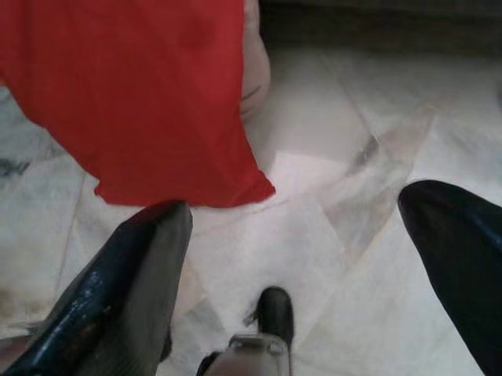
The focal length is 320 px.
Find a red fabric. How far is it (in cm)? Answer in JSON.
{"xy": [133, 81], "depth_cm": 39.9}
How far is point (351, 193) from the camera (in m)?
0.643
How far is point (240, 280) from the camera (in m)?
0.645
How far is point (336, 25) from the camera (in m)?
0.817
